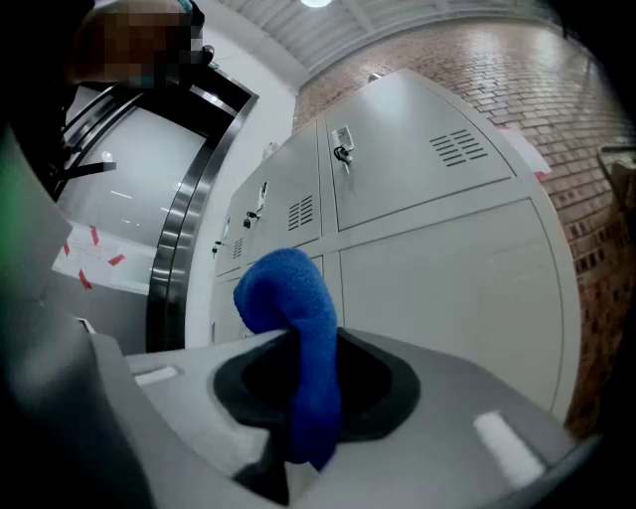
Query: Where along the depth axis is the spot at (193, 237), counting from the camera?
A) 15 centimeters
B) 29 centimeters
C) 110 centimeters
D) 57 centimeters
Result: D
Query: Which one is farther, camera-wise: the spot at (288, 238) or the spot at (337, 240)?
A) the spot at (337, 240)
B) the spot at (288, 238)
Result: B
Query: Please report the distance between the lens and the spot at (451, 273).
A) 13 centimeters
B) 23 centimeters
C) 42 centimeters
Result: A
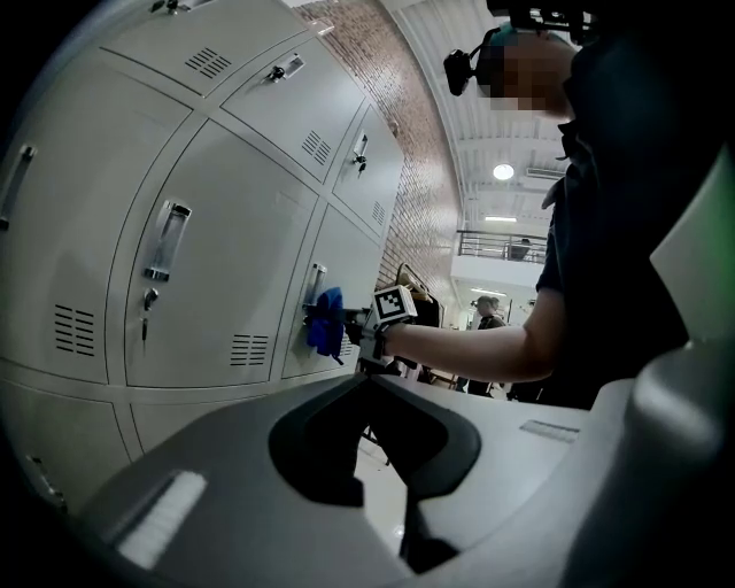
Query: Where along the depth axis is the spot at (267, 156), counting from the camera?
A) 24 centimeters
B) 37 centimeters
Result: A
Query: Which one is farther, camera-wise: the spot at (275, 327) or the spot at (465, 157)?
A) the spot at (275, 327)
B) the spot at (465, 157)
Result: B
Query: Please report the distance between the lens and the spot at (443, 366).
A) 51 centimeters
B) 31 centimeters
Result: B
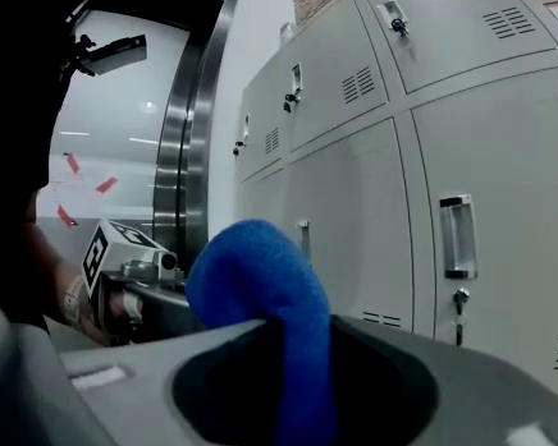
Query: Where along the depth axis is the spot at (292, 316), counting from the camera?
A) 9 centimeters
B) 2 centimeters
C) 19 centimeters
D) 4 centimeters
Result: A
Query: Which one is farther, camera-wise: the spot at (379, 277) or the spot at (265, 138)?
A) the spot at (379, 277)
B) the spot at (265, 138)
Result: B
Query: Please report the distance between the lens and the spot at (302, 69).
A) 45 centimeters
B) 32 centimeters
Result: A
